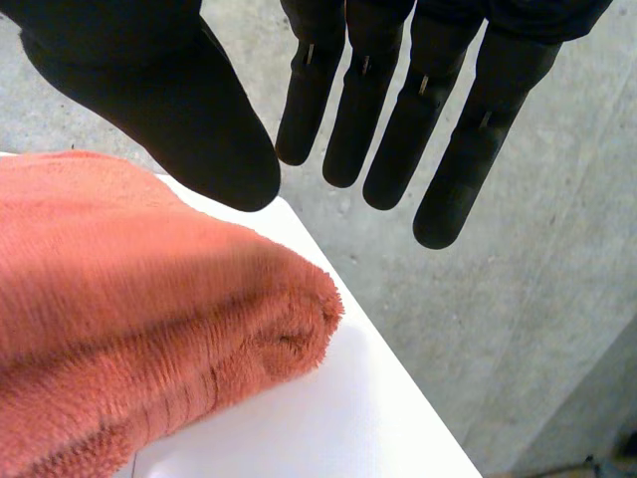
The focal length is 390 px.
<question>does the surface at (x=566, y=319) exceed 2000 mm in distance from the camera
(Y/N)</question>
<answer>N.</answer>
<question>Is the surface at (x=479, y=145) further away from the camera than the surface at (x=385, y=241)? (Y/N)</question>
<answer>N.</answer>
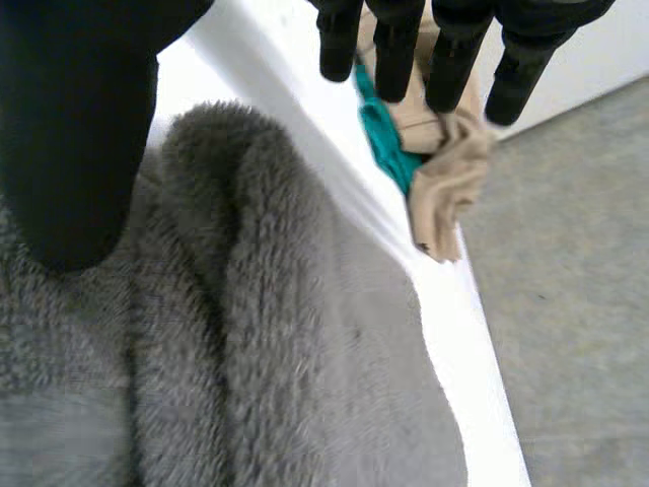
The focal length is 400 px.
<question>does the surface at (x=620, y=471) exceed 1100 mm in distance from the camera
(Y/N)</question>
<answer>N.</answer>
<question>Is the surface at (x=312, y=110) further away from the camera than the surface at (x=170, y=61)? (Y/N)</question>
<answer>Y.</answer>
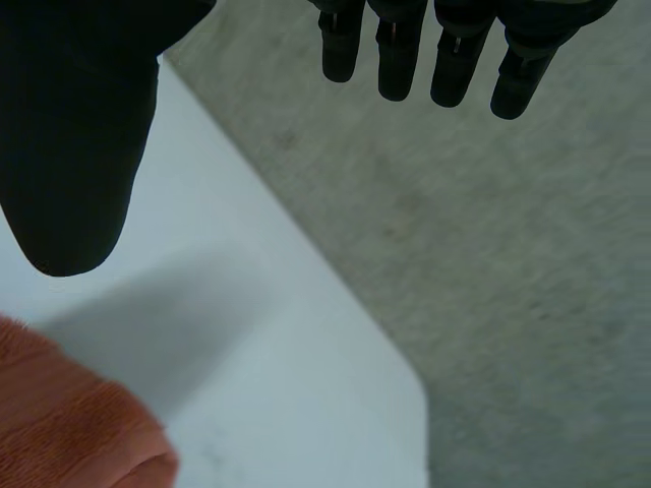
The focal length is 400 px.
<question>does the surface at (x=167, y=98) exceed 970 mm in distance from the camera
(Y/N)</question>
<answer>N.</answer>
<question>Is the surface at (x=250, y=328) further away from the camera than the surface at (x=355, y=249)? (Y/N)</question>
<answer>N.</answer>
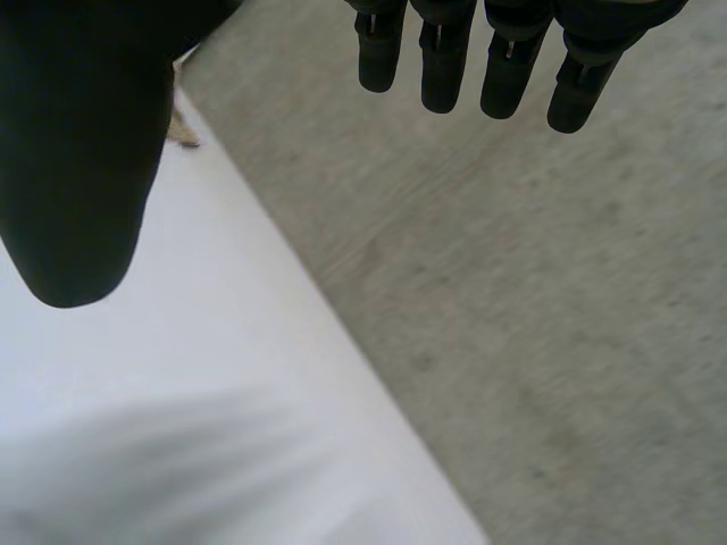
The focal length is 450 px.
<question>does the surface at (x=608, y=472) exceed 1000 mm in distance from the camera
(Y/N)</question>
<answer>N.</answer>
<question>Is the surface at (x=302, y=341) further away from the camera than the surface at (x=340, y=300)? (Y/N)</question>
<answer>N.</answer>
